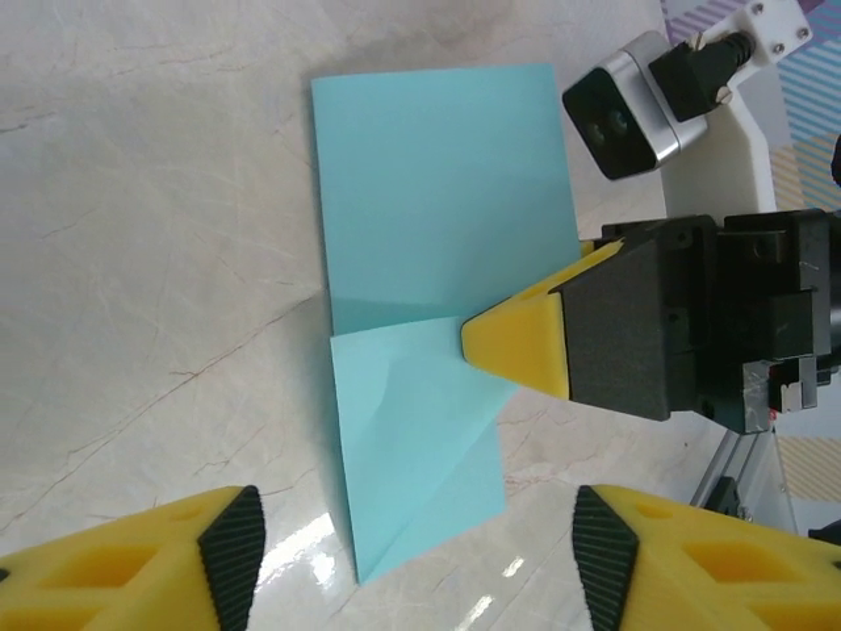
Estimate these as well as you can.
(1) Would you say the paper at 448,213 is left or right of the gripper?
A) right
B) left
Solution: A
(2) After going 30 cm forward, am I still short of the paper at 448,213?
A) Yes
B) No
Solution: B
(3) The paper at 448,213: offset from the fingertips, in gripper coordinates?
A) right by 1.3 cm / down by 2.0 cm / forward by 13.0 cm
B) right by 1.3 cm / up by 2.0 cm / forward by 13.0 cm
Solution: B
